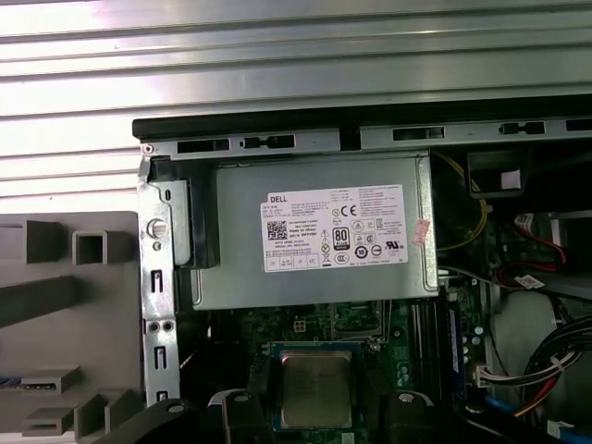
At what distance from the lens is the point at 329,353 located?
0.150 meters

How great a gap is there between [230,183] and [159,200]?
0.038 meters

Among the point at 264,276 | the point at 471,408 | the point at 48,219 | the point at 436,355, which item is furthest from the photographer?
the point at 48,219

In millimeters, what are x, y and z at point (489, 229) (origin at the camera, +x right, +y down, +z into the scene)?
(183, 3, 344)

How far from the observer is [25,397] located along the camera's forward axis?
1.129ft

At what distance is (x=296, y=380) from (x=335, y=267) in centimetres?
6.7

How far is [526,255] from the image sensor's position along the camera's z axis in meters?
0.343

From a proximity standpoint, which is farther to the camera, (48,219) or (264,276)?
(48,219)

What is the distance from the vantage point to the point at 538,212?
27.7cm

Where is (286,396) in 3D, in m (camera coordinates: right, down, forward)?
(-0.004, 0.070, 0.149)

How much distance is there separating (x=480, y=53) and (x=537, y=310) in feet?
0.851

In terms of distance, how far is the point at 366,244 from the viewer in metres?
0.198

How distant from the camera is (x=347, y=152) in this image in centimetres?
19.3

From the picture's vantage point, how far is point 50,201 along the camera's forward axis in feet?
1.174

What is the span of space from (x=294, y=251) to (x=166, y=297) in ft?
0.229

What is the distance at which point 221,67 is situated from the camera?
1.186 feet

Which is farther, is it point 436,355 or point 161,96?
point 161,96

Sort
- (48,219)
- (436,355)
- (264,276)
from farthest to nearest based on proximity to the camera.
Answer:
(48,219) → (436,355) → (264,276)

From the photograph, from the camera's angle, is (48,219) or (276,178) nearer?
(276,178)

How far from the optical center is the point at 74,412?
307 millimetres

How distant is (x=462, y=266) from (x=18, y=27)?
1.616 feet

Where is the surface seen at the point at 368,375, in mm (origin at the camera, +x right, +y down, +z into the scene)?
(26, 54, 132)

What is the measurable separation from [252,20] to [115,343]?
344mm
